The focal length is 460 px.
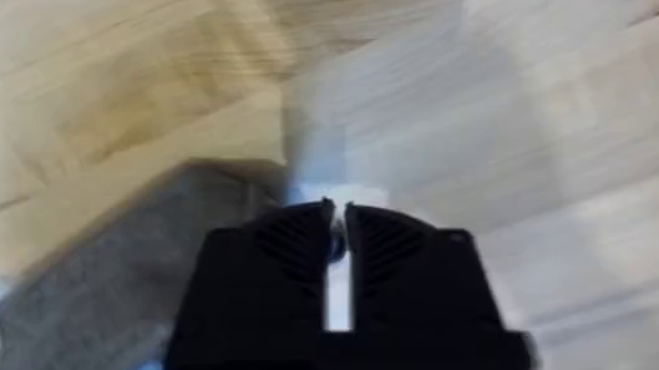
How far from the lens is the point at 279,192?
280 mm

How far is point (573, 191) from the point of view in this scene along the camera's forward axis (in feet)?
0.890

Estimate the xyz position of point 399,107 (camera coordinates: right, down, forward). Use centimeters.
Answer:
(3.8, -4.3, 24.9)

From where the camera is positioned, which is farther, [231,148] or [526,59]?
[231,148]

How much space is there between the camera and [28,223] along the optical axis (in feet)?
0.984

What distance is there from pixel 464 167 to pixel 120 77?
0.653 feet

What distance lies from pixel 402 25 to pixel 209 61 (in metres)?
0.102

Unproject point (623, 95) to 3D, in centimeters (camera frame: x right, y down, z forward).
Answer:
(15.7, -4.8, 24.0)

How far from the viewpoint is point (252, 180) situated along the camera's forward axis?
276mm

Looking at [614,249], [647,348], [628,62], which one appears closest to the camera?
[628,62]

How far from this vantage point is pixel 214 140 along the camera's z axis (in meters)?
0.264

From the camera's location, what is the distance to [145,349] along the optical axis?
23.2 centimetres

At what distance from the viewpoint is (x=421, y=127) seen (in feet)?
0.835

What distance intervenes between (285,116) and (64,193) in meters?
0.152

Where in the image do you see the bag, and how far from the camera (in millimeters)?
(94, 285), 254 millimeters

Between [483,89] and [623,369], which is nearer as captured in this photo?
[483,89]

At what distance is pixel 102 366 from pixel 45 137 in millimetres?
134

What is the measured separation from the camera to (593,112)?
0.246m
